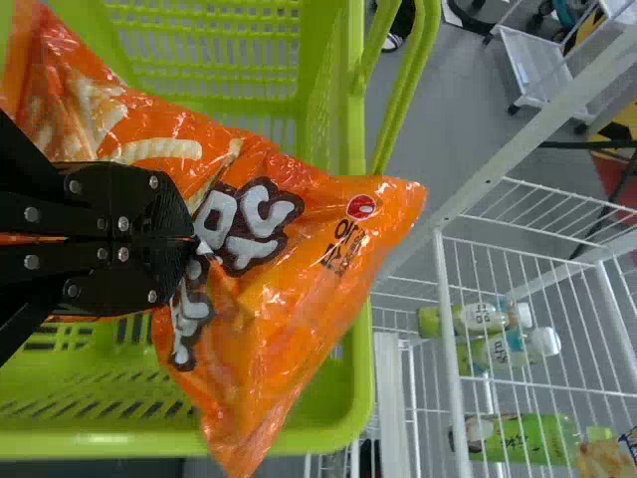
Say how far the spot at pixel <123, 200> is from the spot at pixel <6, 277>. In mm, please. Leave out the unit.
48

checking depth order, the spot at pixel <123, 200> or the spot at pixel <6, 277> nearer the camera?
spot at pixel <6, 277>

